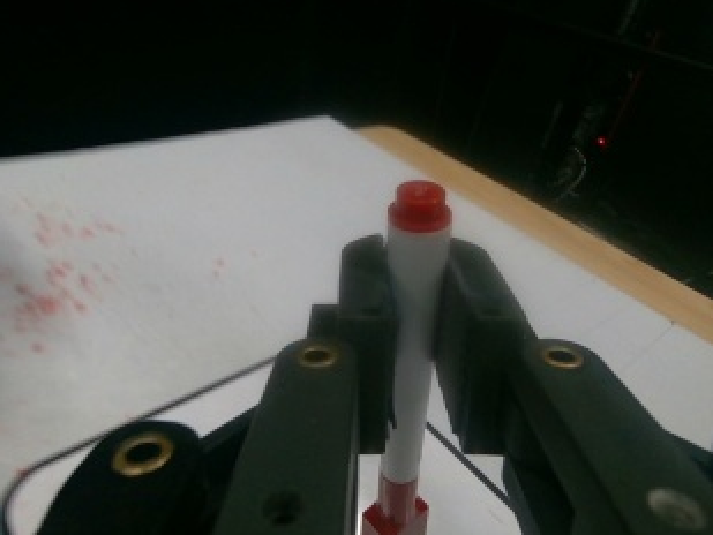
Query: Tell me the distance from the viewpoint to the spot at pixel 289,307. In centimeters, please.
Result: 29.6 cm
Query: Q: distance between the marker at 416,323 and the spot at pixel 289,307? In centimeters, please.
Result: 20.9 cm
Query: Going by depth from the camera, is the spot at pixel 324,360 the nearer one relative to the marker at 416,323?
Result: yes
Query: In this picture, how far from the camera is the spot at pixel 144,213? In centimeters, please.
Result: 35.7 cm
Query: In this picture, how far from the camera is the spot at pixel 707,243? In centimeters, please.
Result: 150.1 cm
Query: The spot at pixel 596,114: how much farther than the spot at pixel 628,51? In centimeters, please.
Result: 75.1 cm
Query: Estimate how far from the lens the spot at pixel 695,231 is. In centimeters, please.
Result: 153.3 cm
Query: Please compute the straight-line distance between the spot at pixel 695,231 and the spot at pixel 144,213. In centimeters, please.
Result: 169.0 cm
